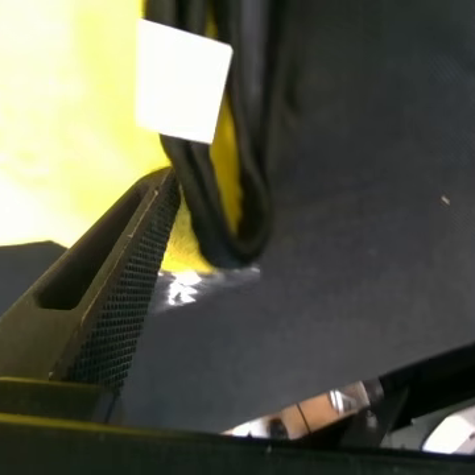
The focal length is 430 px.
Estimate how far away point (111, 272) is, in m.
0.084
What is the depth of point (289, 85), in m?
0.159
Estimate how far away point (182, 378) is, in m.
0.224
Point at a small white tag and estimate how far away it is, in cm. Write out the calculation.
Location: (184, 60)
Edge pixels: (163, 134), (186, 33)
Span in the image = √((186 − 163)² + (134 − 33)²) = 104 px
Real span ≈ 3.3 cm
Depth = focal length × real span / span in the image = 430 × 3.3 / 104 = 13.6 cm
